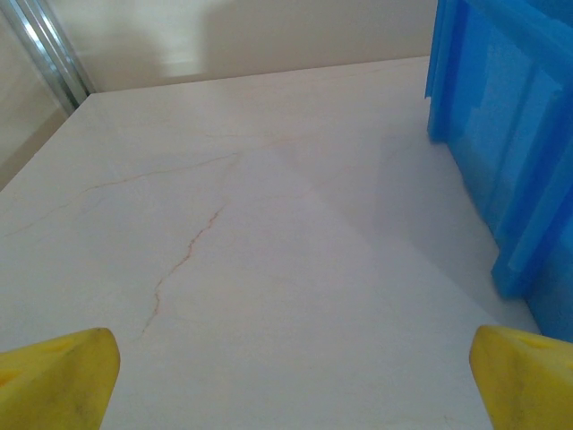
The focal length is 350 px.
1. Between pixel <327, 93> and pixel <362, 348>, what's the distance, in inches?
10.2 in
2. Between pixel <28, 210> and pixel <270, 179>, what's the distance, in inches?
7.8 in
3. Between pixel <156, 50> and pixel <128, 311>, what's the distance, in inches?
13.8 in
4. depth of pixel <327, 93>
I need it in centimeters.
34.8 cm
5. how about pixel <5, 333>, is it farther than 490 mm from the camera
no
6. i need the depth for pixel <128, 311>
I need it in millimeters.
199 mm
